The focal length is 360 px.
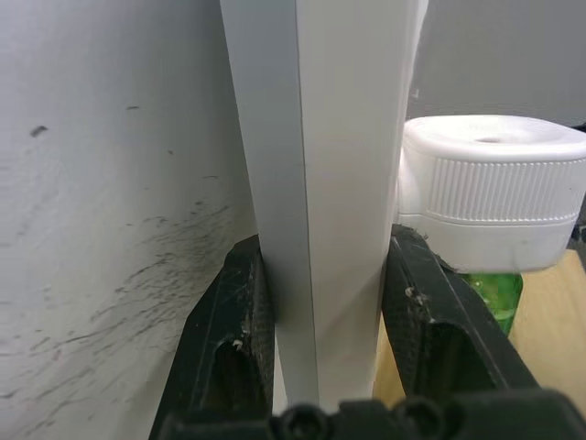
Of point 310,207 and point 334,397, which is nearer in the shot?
point 310,207

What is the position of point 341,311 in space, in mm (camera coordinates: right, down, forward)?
(10, 20, 81)

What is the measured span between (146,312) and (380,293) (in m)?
0.059

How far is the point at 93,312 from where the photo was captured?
3.15 inches

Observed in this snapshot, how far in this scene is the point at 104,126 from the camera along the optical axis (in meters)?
0.071

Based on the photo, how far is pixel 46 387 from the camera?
0.075 meters

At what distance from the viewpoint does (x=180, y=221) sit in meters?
0.093

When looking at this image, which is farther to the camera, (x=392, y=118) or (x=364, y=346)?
(x=364, y=346)

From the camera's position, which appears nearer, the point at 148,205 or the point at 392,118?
the point at 392,118

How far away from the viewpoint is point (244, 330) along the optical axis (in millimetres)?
63

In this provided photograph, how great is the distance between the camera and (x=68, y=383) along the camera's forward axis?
79 millimetres

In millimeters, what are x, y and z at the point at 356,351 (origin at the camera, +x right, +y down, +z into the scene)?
(15, 33, 91)

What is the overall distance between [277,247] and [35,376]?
55mm

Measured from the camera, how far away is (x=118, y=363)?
0.291 feet

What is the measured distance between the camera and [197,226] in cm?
9.8

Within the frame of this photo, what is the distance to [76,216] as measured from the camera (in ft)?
0.232

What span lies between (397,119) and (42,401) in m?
0.090

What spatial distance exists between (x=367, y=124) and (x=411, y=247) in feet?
0.096

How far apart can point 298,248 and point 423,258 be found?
0.99 inches

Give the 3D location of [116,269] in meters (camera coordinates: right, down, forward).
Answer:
(-0.041, 0.011, 0.082)

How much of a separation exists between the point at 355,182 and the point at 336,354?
1.83 inches
